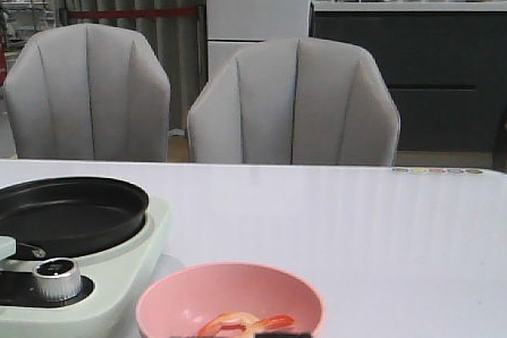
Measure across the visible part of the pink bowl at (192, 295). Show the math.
Actual size ≈ 13.2 cm
Edge pixels: (138, 321), (313, 288)
Apparent size = √((313 − 138)² + (321 − 288)²) = 178 px
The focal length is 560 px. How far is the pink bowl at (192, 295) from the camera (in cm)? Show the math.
Depth = focal length × actual size ÷ apparent size = 560 × 13.2 ÷ 178 = 41.5 cm
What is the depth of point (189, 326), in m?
0.43
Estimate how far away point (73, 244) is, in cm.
45.8
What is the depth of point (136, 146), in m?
1.79
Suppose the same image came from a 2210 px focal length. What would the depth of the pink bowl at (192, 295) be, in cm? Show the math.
Depth = focal length × actual size ÷ apparent size = 2210 × 13.2 ÷ 178 = 163.9 cm
